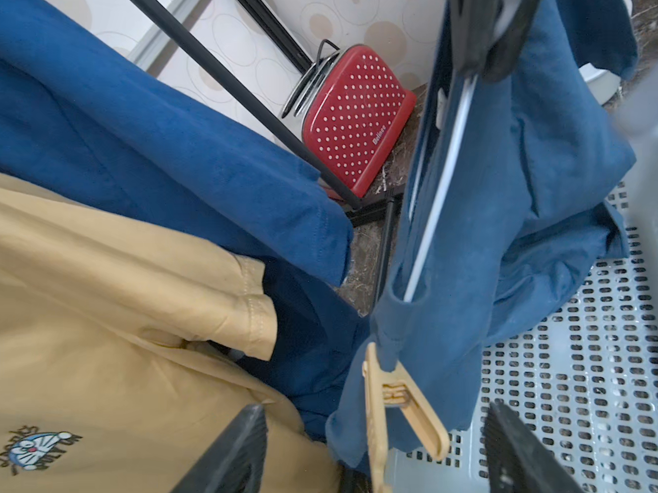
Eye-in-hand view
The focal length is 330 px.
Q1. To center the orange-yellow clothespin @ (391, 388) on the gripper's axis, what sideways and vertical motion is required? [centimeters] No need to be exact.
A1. right: 1 centimetre, then down: 4 centimetres

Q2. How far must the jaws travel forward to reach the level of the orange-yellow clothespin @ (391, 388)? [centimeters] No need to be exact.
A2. 4 centimetres

